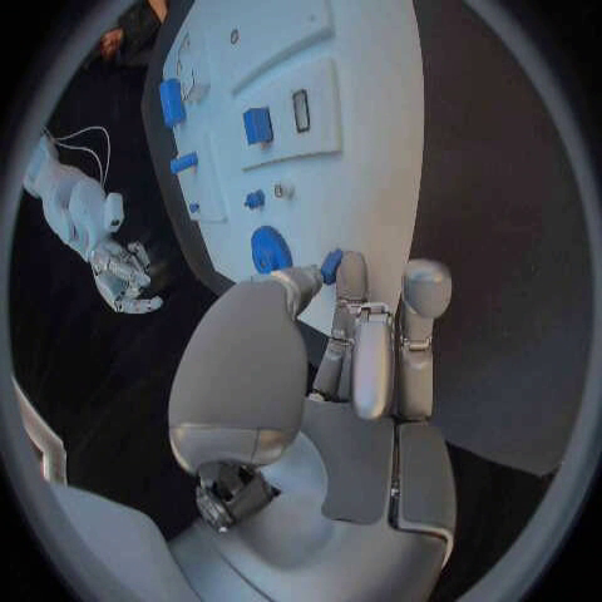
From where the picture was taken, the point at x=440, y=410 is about 16.3cm away.
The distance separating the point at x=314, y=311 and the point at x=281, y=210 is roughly 10.6cm.
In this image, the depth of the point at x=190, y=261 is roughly 56.8cm.
